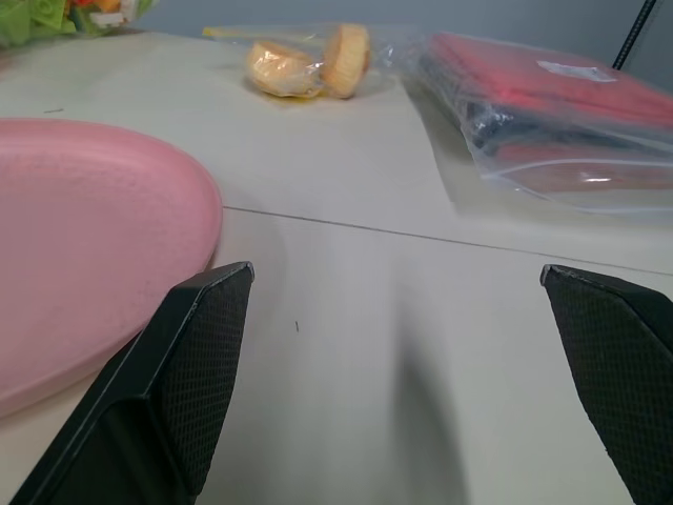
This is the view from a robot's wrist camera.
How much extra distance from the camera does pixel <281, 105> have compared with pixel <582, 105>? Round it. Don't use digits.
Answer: six centimetres
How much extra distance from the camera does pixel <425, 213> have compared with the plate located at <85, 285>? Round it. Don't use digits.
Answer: ten centimetres
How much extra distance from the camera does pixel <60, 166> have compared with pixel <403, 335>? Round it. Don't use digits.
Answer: five centimetres
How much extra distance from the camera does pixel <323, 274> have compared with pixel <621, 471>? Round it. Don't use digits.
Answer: thirteen centimetres
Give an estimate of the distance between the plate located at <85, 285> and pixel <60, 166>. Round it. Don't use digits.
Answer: ten centimetres
